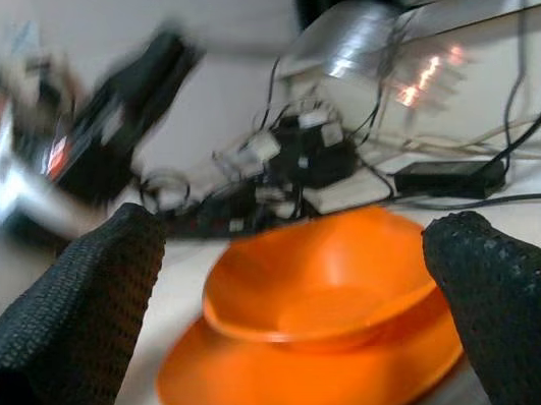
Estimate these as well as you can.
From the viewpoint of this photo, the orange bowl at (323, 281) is 0.377 m away.
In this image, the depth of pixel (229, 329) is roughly 0.282 m.
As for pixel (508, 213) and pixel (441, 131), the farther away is pixel (441, 131).
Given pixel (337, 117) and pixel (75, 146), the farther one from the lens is pixel (337, 117).
